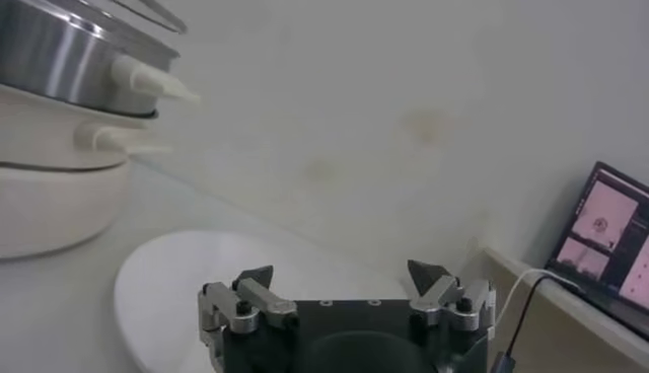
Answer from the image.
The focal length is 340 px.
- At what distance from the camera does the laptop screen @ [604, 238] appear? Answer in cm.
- approx. 68.6 cm
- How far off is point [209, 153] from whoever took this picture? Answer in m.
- approx. 0.663 m
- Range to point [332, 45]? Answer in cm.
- approx. 64.6 cm
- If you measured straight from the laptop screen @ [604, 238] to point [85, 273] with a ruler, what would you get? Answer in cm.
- approx. 88.6 cm
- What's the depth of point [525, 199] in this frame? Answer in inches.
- approx. 28.5 in
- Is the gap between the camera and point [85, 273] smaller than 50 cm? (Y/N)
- Y
